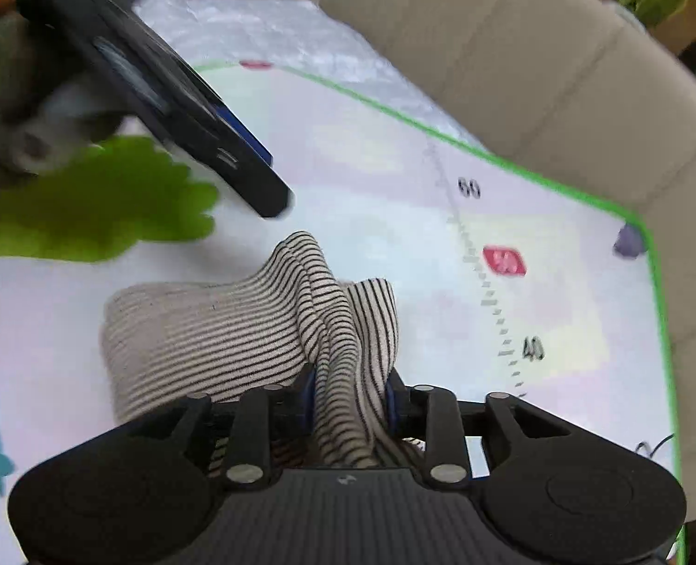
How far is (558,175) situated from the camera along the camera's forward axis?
0.412 metres

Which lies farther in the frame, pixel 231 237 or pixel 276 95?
pixel 276 95

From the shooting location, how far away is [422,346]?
0.870ft

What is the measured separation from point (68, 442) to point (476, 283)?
36.1 cm

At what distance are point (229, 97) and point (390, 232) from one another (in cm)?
24.3

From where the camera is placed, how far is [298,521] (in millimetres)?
45

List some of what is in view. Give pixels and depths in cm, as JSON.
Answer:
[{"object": "striped cloth", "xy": [231, 329], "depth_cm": 14.4}, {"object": "pale play mat", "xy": [551, 301], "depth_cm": 34.7}]

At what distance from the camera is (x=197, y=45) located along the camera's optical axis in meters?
0.404

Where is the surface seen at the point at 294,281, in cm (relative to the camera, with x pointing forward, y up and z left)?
(15.6, 0.1, 2.4)

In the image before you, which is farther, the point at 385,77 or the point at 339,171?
the point at 385,77

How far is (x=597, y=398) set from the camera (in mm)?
300

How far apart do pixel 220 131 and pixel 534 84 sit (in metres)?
0.489

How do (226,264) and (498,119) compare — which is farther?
(498,119)

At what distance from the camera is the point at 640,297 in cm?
33.7

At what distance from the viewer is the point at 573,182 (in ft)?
1.297

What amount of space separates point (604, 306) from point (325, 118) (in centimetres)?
41.8

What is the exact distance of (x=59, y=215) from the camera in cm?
20.5

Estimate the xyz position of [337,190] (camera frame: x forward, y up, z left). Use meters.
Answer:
(0.322, 0.088, 0.010)
